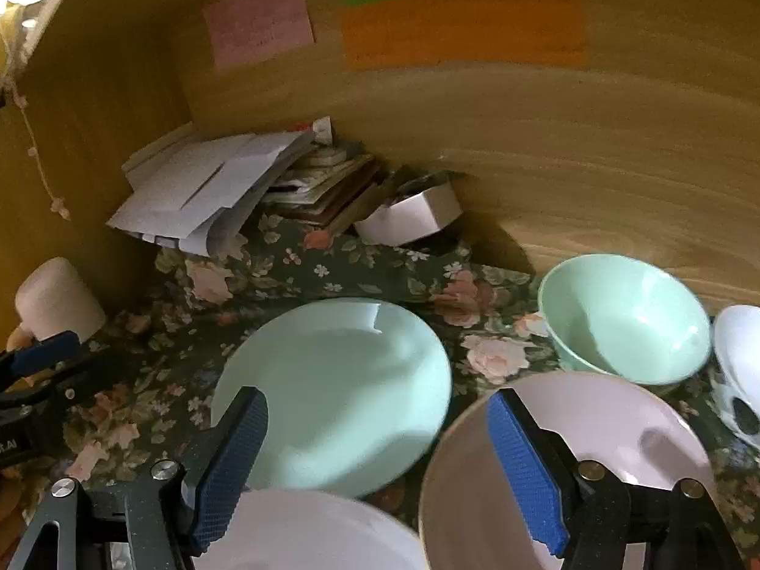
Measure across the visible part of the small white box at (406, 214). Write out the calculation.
Real size ≈ 3.2 cm
Edges: (401, 200), (416, 240)
Size in the image = √((416 - 401)² + (240 - 200)²) = 43 px
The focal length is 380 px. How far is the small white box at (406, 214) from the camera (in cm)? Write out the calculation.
Depth = focal length · real size / size in the image = 380 · 3.2 / 43 = 28.3 cm
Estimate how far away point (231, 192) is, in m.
0.262
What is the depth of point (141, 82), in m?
0.331
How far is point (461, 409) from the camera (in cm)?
24.2
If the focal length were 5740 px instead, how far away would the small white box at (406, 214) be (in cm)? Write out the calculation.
Depth = focal length · real size / size in the image = 5740 · 3.2 / 43 = 427.2 cm
